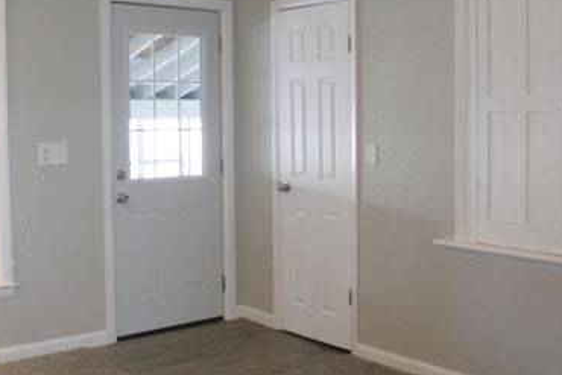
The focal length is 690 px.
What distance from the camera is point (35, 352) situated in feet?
12.8

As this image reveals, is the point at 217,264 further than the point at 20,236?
Yes

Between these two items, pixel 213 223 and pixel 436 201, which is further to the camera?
pixel 213 223

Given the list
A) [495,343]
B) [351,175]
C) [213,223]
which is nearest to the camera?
[495,343]

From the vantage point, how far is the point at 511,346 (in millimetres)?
3259

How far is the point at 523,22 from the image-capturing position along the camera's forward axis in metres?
3.12

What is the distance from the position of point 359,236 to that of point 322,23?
124 cm

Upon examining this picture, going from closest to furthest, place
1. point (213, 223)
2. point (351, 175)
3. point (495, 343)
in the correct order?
1. point (495, 343)
2. point (351, 175)
3. point (213, 223)

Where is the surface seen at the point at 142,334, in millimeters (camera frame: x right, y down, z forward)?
(-858, 905, 4315)

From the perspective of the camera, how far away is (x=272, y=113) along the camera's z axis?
4.35m

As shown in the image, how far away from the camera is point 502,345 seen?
3.29 metres

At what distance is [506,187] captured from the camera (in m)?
3.24

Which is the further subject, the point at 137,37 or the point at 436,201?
the point at 137,37

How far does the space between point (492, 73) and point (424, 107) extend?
0.40 meters

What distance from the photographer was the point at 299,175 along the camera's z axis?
4.22 meters

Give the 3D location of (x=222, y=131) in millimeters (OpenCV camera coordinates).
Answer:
(-389, -374, 4590)

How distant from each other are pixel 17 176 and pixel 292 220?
163 cm

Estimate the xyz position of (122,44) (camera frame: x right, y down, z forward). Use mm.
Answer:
(-961, -864, 4125)

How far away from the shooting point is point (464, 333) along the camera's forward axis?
3442 millimetres

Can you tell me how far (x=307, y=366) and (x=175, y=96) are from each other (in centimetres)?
183

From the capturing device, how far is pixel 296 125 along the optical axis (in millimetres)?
4192

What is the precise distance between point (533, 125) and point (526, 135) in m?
0.06

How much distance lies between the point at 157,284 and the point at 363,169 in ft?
4.97
